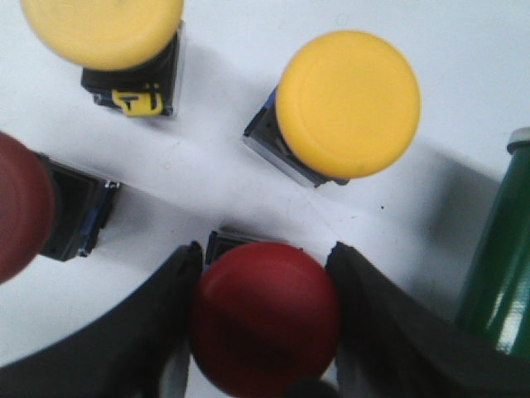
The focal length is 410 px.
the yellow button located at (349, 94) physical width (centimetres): 3.8
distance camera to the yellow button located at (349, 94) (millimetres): 103
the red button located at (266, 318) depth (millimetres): 100
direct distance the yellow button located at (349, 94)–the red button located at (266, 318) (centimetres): 6.0
